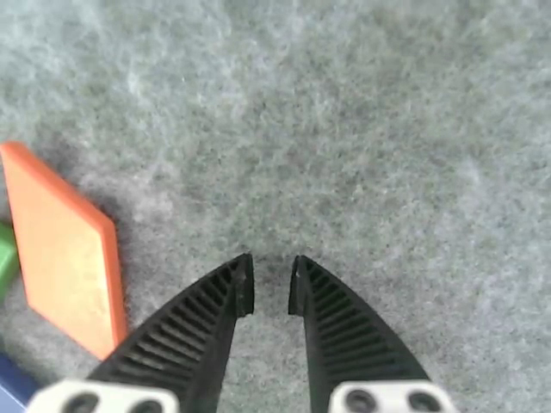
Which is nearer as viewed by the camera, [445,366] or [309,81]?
[309,81]

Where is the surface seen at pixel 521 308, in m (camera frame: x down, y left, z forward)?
(0.034, -0.079, 0.131)

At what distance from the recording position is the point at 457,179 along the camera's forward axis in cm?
12.0

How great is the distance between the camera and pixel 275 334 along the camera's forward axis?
12.9 cm

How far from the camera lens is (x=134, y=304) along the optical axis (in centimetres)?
12.5

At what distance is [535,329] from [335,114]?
101 millimetres

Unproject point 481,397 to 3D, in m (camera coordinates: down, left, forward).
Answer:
(0.068, -0.070, 0.138)

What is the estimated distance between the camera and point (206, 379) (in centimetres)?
8.6

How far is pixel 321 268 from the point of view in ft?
0.370

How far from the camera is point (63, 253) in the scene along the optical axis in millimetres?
111

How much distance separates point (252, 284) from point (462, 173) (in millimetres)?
73

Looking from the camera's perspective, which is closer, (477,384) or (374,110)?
(374,110)

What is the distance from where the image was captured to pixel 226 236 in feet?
0.398

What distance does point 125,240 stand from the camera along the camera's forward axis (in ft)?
0.396

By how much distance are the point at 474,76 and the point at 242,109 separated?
0.224 feet
